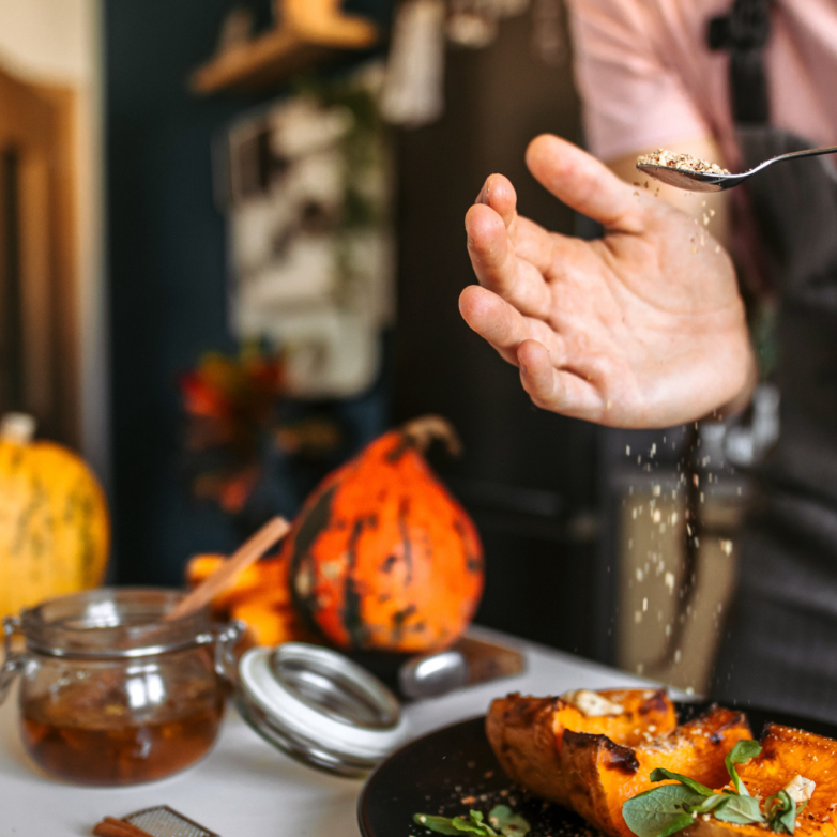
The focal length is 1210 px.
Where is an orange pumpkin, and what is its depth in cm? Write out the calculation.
Position in the image: (385, 550)
Opposite edges: (371, 649), (405, 425)
Size in pixels = √((405 − 371)² + (649 − 425)²) = 227 px
True size ≈ 12.2 cm
Distance = focal length × true size ÷ size in pixels = 1210 × 12.2 ÷ 227 = 65.0 cm
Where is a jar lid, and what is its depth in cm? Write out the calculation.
Position in the image: (320, 708)
Opposite edges: (238, 669), (399, 745)
Size in pixels = √((399 − 238)² + (745 − 669)²) = 178 px
True size ≈ 8.1 cm
Distance = focal length × true size ÷ size in pixels = 1210 × 8.1 ÷ 178 = 55.1 cm
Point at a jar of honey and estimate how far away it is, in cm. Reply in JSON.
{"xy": [113, 686], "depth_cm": 52.7}
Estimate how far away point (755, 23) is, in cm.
74.1
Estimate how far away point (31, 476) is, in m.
0.76
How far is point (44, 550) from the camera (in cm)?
75.7
